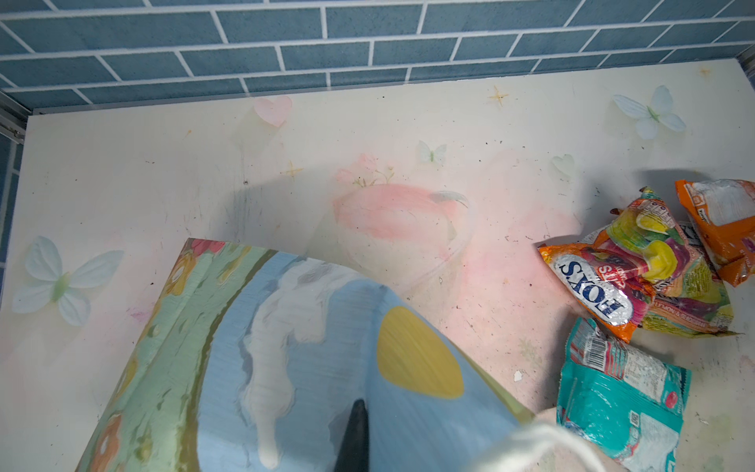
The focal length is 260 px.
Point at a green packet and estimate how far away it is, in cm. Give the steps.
Pixel: (622, 394)
Opposite edges: (599, 446), (647, 354)
Size in the image = √((647 - 599)² + (446 - 354)²) = 104 px
Actual size ≈ 11.2 cm
Depth = focal length · actual size / size in the image = 260 · 11.2 / 104 = 28.0 cm
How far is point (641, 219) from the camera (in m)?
0.30
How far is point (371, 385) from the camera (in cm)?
8.6
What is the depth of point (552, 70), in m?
0.45
